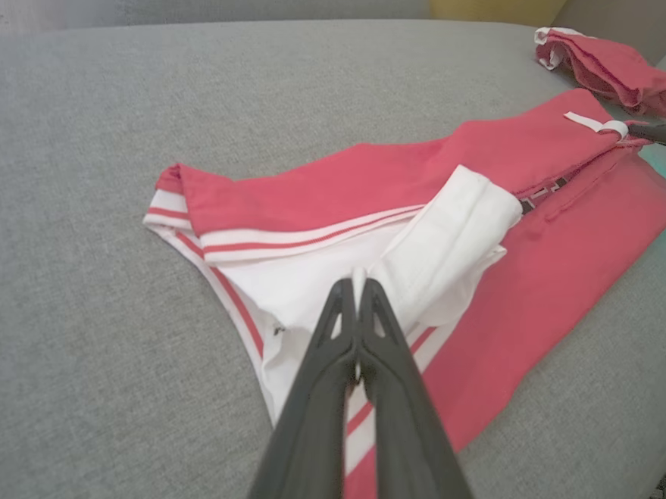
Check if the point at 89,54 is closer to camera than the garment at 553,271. no
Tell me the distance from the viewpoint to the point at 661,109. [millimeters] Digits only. 418
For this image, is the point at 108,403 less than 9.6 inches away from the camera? yes
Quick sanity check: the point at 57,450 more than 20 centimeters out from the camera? no
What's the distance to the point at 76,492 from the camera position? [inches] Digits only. 4.9
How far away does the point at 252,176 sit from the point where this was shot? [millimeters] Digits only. 217
